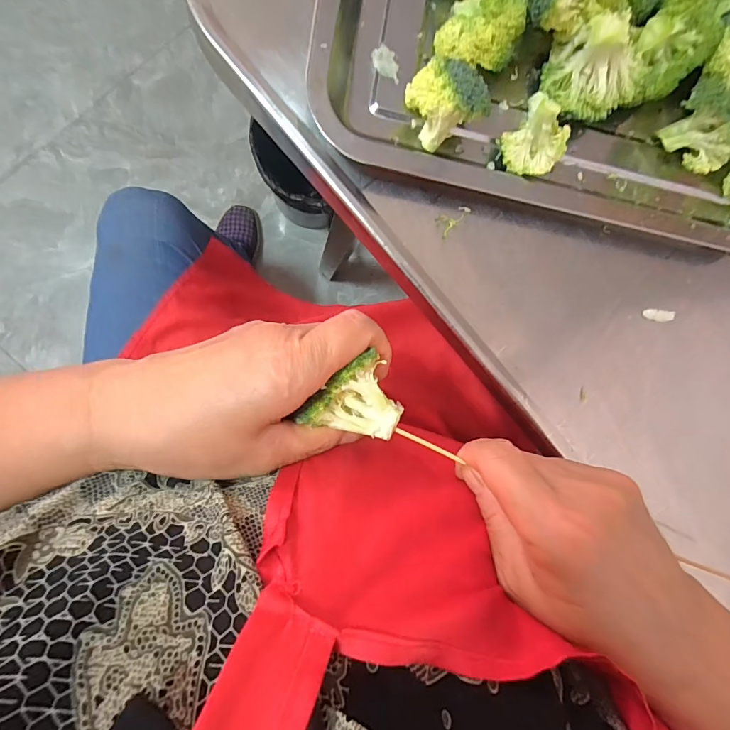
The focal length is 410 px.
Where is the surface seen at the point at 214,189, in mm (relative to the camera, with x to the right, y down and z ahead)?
(-330, -384, 903)

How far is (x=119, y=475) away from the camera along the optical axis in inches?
7.03

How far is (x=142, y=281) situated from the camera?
0.433 m

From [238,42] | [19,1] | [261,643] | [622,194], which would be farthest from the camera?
[19,1]

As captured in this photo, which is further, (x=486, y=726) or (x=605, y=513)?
(x=605, y=513)

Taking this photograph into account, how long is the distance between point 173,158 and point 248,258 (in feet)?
0.897

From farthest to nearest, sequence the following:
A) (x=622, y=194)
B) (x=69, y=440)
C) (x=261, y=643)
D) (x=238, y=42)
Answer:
(x=622, y=194)
(x=238, y=42)
(x=69, y=440)
(x=261, y=643)

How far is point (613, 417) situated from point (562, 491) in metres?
0.123

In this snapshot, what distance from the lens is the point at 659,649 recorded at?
0.161m

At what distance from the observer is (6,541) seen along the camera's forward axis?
0.465ft

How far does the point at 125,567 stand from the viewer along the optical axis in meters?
0.140

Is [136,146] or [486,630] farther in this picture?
[136,146]

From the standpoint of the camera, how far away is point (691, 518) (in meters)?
0.276

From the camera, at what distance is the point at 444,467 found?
0.224 meters

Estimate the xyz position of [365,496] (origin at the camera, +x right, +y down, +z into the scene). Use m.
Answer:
(0.000, 0.059, 0.186)

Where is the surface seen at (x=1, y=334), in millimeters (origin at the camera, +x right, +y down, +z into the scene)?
(-771, -64, 875)

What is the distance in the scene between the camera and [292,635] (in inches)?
5.07

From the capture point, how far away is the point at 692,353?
27.3cm

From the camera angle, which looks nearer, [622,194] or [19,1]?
[622,194]

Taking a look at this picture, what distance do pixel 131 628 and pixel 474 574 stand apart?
0.434ft

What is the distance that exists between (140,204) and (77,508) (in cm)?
39.3

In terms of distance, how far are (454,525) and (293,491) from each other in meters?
0.078

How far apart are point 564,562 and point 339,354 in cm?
12.0
